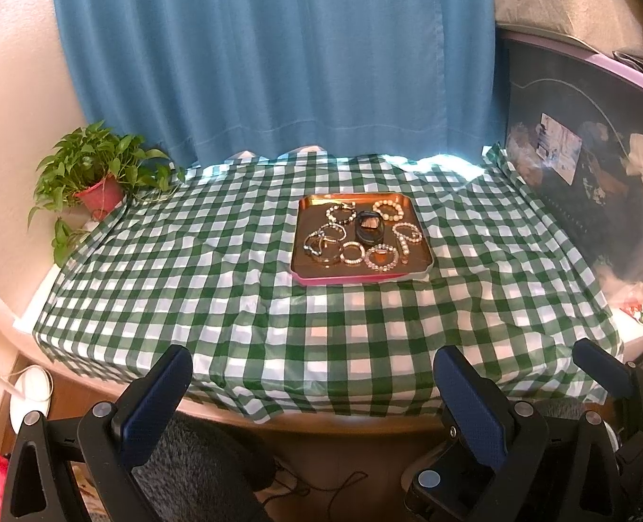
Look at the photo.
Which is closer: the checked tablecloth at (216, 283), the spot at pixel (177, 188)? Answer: The checked tablecloth at (216, 283).
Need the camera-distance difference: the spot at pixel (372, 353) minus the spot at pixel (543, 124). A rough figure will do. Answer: -8cm.
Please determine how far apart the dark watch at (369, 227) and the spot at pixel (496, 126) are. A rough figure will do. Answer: 56cm.
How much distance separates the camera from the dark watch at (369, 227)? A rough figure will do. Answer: 57cm.
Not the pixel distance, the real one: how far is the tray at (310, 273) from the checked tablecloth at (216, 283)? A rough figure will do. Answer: 18cm.
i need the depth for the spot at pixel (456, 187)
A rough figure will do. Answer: 69cm.
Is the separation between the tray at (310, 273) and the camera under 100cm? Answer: Yes.
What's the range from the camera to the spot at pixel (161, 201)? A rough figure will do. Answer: 75cm.
